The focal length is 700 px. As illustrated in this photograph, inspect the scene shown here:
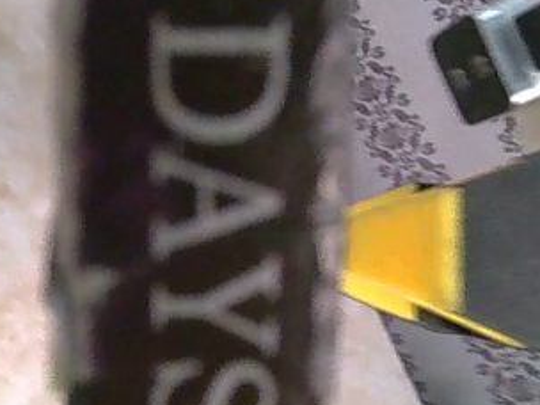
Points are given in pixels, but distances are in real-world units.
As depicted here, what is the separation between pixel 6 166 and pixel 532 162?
1.179 ft

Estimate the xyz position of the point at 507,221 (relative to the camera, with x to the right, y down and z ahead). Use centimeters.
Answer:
(6.7, 0.5, 20.8)

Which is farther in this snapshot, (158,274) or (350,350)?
(350,350)

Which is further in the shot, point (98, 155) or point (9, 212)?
point (9, 212)

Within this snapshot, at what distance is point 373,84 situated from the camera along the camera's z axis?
794mm

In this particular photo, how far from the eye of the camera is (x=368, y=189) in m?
0.818

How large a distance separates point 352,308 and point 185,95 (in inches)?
27.26

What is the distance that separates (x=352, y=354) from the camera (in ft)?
2.248

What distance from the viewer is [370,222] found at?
0.751 feet

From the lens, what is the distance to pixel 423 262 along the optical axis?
0.691 ft

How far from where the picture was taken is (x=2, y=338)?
40.8 cm

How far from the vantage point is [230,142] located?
4.3 cm

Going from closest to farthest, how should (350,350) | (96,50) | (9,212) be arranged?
(96,50)
(9,212)
(350,350)

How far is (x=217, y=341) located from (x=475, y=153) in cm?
73.9

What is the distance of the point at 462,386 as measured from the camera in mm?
798

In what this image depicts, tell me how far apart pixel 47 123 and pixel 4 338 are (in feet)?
0.564

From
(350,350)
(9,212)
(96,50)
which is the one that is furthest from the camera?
(350,350)

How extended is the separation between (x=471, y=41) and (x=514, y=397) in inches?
23.42

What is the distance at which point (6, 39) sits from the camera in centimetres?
50.8

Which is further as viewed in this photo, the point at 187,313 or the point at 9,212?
the point at 9,212

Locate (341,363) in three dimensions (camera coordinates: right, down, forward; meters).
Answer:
(0.065, 0.150, 0.666)

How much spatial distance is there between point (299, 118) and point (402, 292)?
0.599 feet

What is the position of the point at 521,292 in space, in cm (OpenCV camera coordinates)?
(7.0, 2.5, 20.7)
